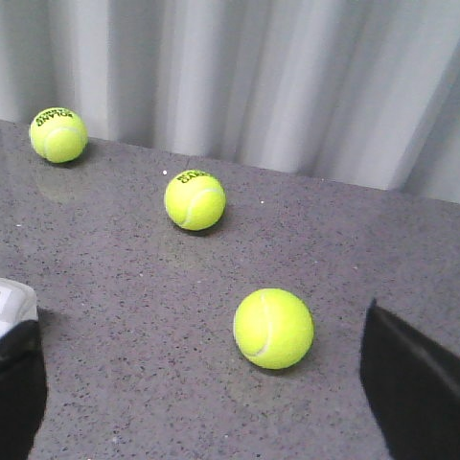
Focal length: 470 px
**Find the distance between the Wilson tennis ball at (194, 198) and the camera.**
50.3 cm

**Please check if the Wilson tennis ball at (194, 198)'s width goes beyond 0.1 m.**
No

